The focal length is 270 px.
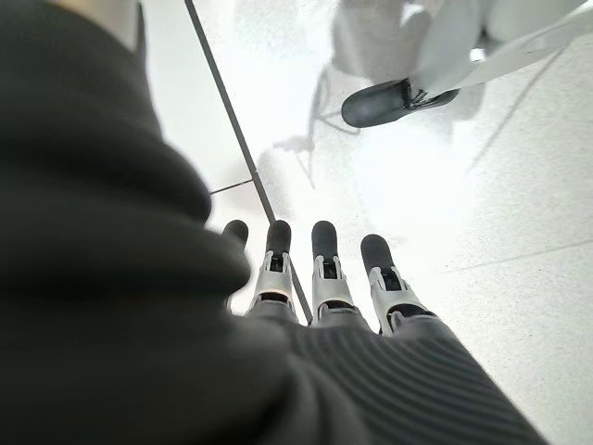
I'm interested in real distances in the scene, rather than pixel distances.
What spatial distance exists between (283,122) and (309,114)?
0.161ft

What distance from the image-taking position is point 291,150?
534mm

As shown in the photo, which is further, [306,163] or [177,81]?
[306,163]

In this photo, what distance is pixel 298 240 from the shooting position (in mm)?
572

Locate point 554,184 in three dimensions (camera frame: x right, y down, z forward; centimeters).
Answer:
(44.9, -6.4, 43.3)

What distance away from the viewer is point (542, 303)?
478 millimetres

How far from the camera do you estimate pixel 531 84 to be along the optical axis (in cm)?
41.2

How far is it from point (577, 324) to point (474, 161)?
34.6cm

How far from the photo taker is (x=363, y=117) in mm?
464

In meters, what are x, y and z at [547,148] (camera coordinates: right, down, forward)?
(0.429, -0.118, 0.425)

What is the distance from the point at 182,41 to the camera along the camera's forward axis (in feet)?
1.47

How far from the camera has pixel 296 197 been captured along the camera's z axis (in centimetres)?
55.3

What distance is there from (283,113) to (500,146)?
0.36m

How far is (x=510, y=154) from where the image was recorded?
1.447 ft

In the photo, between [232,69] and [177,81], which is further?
[232,69]

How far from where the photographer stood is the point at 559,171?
428mm

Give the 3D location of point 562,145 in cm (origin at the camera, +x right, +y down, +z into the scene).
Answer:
(44.9, -12.2, 41.8)

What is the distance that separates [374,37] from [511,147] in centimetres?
28.4

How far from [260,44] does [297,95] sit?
115 mm

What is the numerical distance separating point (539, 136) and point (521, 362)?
1.339 feet

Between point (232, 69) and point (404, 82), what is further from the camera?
point (232, 69)
